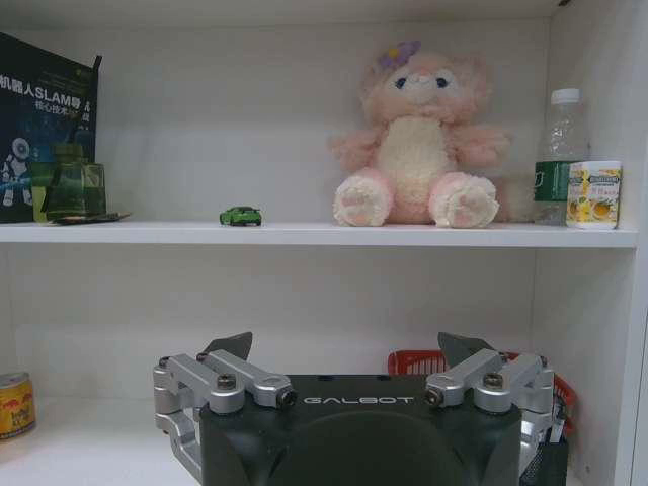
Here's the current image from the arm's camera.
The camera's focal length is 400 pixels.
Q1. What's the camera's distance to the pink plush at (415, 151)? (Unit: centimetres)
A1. 54.0

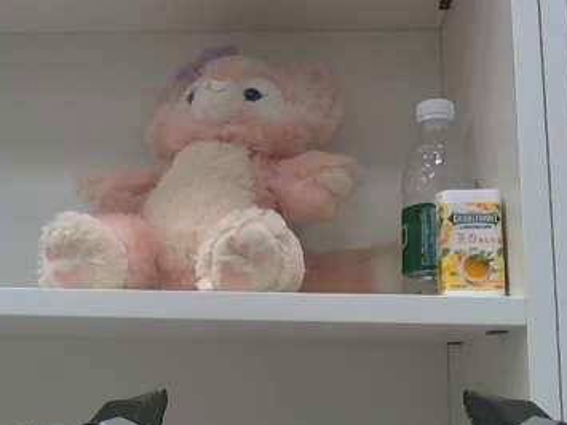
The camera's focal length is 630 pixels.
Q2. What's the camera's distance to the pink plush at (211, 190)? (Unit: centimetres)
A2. 52.2

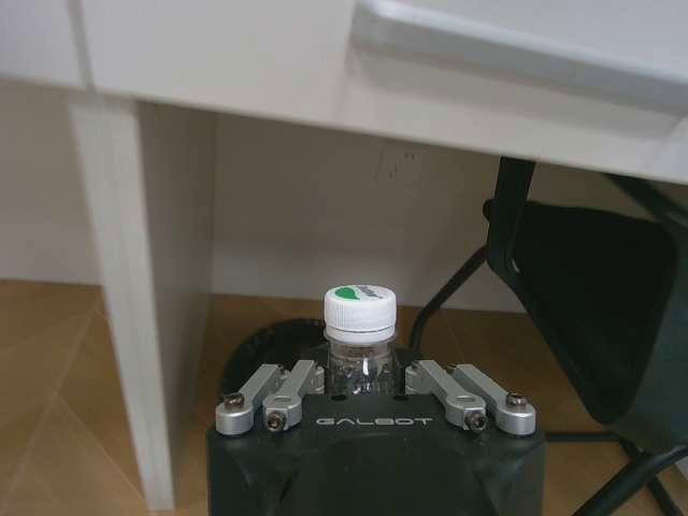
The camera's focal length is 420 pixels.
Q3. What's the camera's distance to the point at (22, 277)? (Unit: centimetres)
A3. 90.8

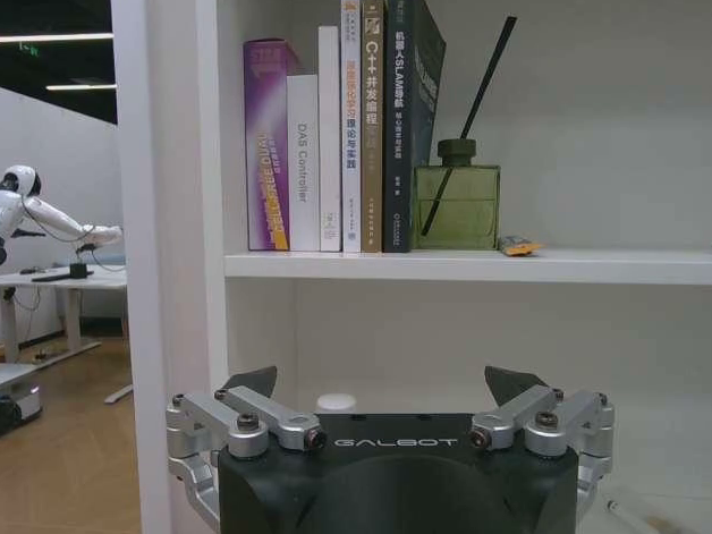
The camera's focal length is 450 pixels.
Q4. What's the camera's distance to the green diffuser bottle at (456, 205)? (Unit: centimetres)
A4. 47.0

